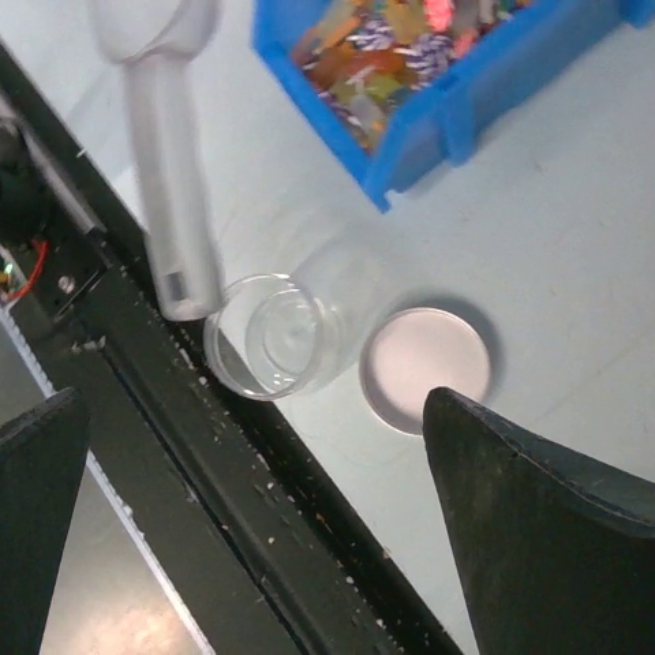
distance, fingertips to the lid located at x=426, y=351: 27.5cm
